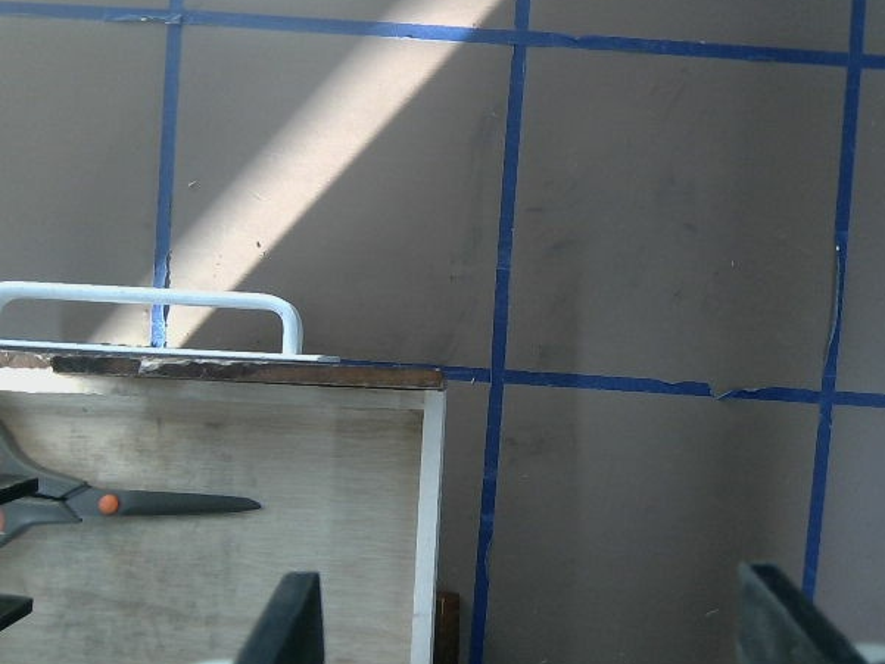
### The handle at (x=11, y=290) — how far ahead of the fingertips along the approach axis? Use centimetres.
21.2

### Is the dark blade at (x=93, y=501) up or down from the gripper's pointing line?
down

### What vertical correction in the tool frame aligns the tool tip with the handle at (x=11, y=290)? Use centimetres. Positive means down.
-6.1

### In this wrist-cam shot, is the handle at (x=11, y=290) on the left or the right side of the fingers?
left

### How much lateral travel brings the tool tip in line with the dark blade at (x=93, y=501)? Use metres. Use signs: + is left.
0.218

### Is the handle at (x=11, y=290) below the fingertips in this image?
no

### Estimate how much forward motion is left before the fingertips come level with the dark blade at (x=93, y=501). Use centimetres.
20.3

